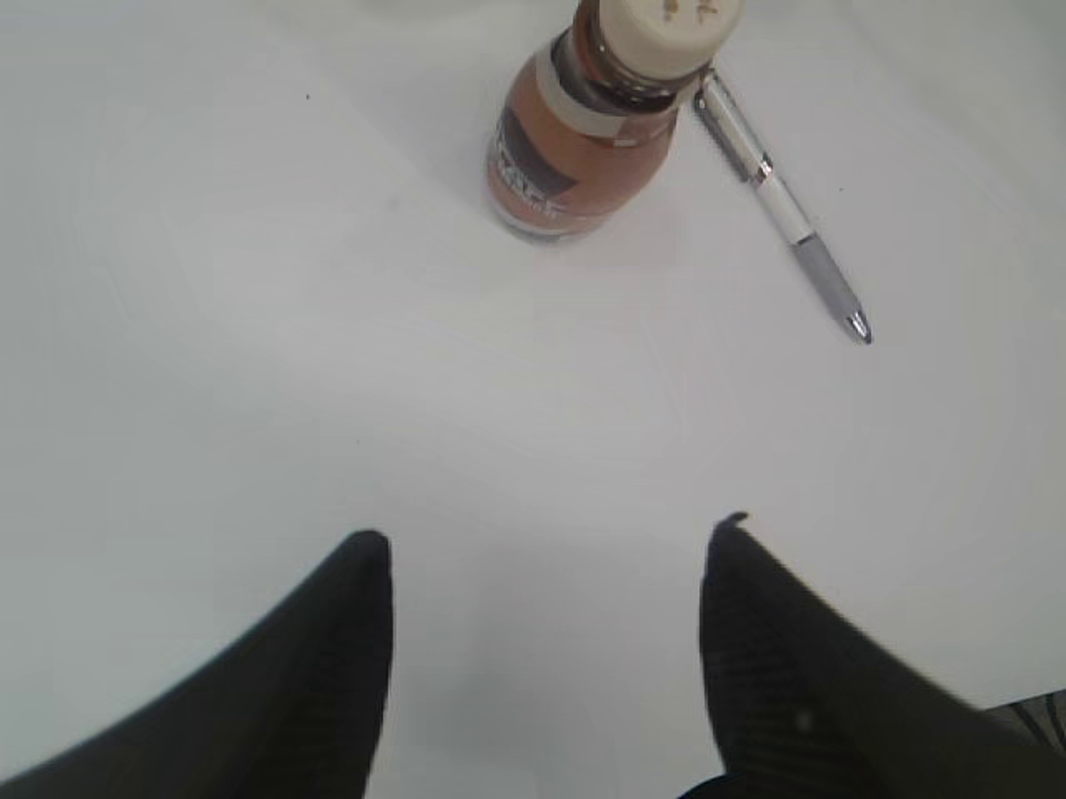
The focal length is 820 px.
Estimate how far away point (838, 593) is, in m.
0.369
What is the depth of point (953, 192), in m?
0.382
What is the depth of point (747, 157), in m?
0.359
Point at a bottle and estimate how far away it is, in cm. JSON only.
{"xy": [583, 137], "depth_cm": 24.4}
